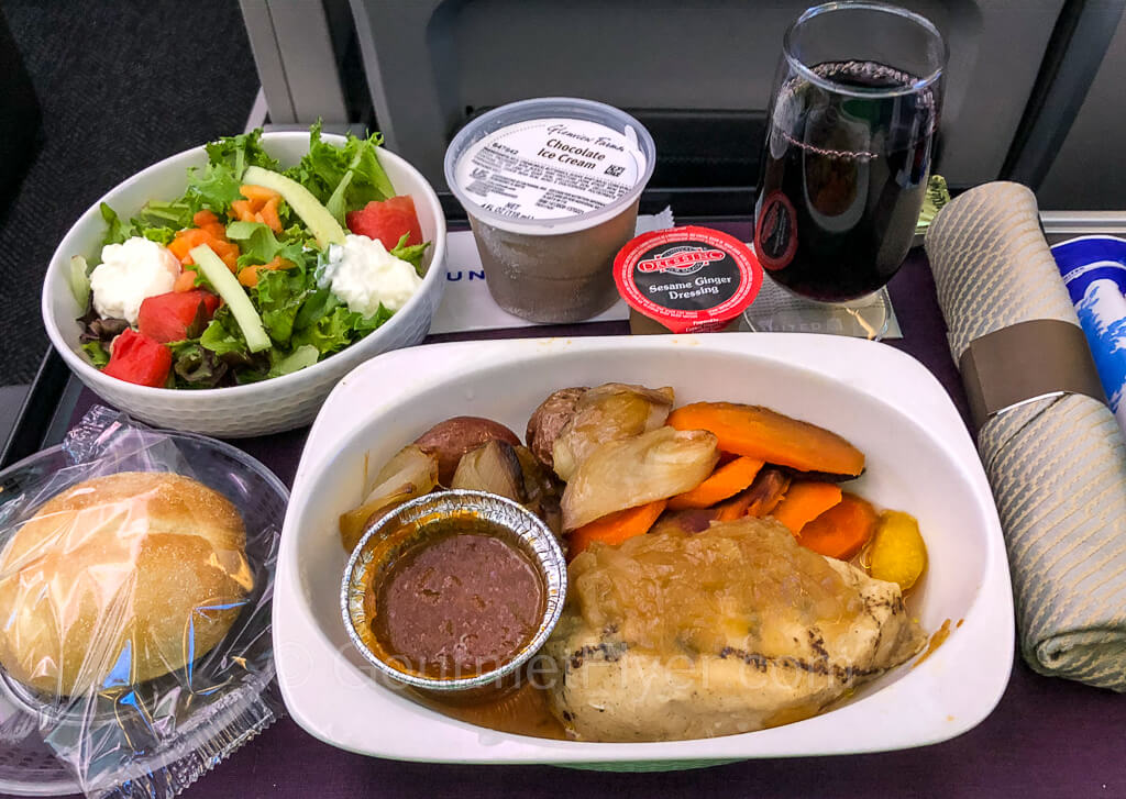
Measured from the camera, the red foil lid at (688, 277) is 0.401 m away.
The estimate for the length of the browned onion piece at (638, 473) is 0.049 m.
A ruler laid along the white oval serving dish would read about 0.212 m.
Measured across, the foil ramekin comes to 0.064 m.
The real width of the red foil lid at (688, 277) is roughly 0.051 m.
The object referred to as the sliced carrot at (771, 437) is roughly 0.060 m long.
